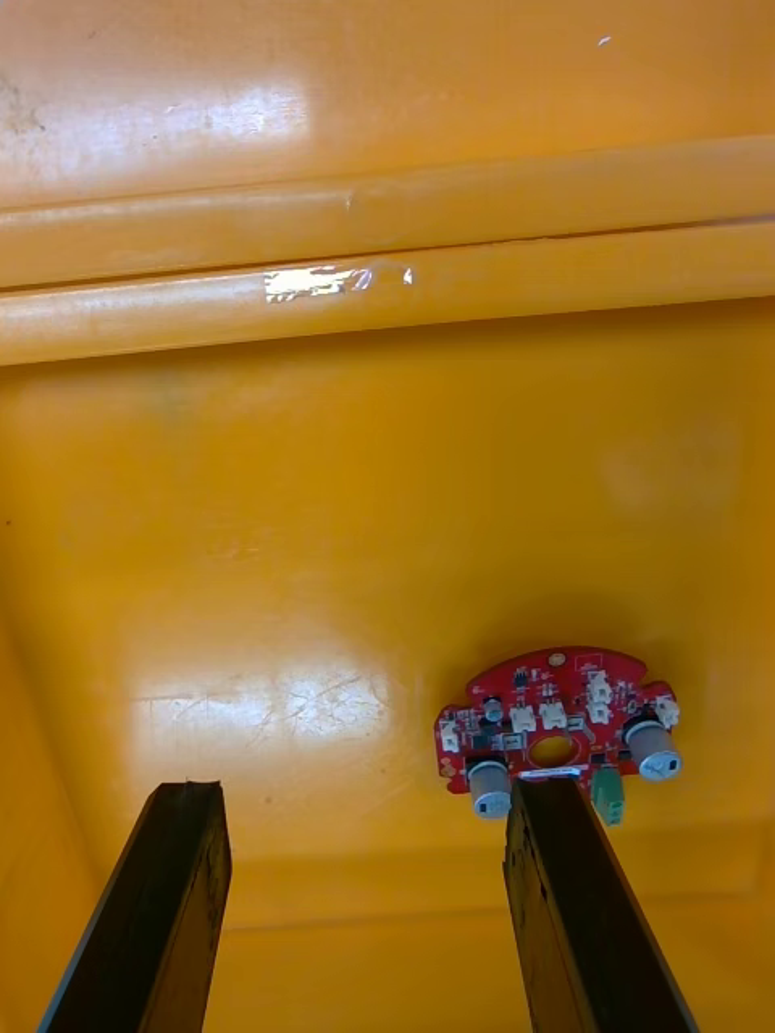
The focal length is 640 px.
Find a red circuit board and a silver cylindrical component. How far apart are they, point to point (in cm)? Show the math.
Red circuit board: at (573, 680), depth ~ 23.0 cm
Silver cylindrical component: at (491, 791), depth ~ 23.8 cm
Difference across the image ~ 5.3 cm
Depth difference = 23.8 - 23.0 = 0.8 cm
Total distance = sqrt(difference across the image**2 + depth difference**2) = sqrt(5.3**2 + 0.8**2) = 5.4 cm
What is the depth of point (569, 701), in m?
0.234
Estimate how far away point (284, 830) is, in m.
0.270
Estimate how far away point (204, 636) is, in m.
0.236
